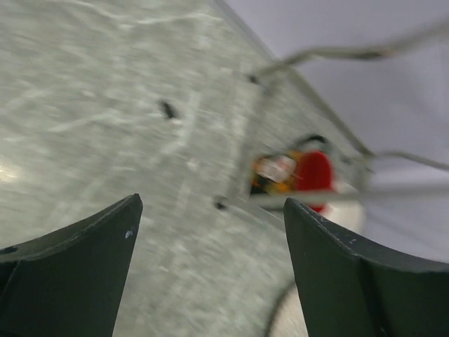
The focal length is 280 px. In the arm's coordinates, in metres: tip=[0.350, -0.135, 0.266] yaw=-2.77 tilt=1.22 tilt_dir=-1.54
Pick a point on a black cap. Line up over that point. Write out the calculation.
Black cap: pixel (168, 109)
Going straight down, the gripper lands at: (80, 214)
Error right in the picture ~ 0.105 m
Error up in the picture ~ 0.165 m
Picture right, in the arm's axes = (cos(yaw), sin(yaw)) = (cos(-2.77), sin(-2.77)) = (-0.932, -0.363)
Picture up, in the arm's axes = (-sin(yaw), cos(yaw)) = (0.363, -0.932)
Move = error right * picture right + error up * picture up = 0.105 * (-0.932, -0.363) + 0.165 * (0.363, -0.932) = (-0.038, -0.192) m
Target = tip + move = (0.350, -0.135) + (-0.038, -0.192) = (0.312, -0.327) m
Distance to move = sqrt((-0.038)**2 + (-0.192)**2) = 0.196 m
Already lined up (within 0.02 m)? 0.196 >= 0.02, so no
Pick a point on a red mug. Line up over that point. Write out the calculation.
Red mug: pixel (316, 172)
Going straight down, the gripper lands at: (80, 214)
Error right in the picture ~ 0.326 m
Error up in the picture ~ 0.082 m
Picture right, in the arm's axes = (cos(yaw), sin(yaw)) = (cos(-2.77), sin(-2.77)) = (-0.932, -0.363)
Picture up, in the arm's axes = (-sin(yaw), cos(yaw)) = (0.363, -0.932)
Move = error right * picture right + error up * picture up = 0.326 * (-0.932, -0.363) + 0.082 * (0.363, -0.932) = (-0.274, -0.195) m
Target = tip + move = (0.350, -0.135) + (-0.274, -0.195) = (0.076, -0.330) m
Distance to move = sqrt((-0.274)**2 + (-0.195)**2) = 0.336 m
Already lined up (within 0.02 m)? 0.336 >= 0.02, so no
